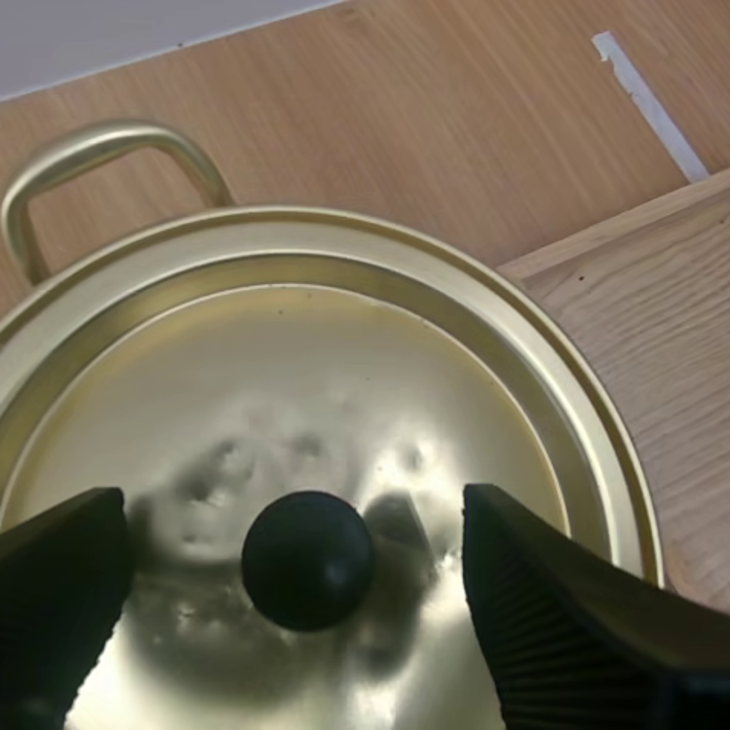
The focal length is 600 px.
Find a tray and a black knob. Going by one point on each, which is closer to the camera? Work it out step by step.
Tray: at (713, 379), depth ~ 23.0 cm
Black knob: at (306, 559), depth ~ 10.5 cm
Depths: 10.5 < 23.0
Answer: black knob
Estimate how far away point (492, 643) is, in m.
0.098
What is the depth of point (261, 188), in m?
0.235
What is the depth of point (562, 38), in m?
0.279
